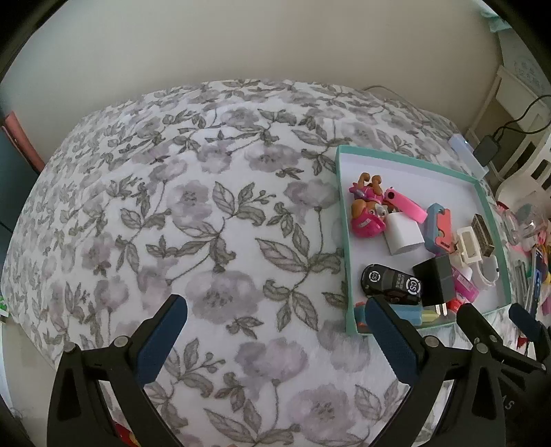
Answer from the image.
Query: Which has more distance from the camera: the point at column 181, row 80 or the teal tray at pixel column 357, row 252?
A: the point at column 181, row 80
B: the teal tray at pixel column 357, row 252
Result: A
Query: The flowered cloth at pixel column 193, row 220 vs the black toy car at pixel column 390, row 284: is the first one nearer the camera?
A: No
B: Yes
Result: A
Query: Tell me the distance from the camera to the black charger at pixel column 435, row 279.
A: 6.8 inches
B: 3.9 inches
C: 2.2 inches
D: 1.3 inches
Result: A
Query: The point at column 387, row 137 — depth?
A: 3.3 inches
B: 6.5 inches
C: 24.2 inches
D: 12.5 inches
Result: D
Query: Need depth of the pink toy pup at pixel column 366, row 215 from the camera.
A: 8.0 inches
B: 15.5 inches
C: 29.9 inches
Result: A
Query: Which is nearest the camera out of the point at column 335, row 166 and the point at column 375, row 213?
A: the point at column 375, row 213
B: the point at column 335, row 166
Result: A
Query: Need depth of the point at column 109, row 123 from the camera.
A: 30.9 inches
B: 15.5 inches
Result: B
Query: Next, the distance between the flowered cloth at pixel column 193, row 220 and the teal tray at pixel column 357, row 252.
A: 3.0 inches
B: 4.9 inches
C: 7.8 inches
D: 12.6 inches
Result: C
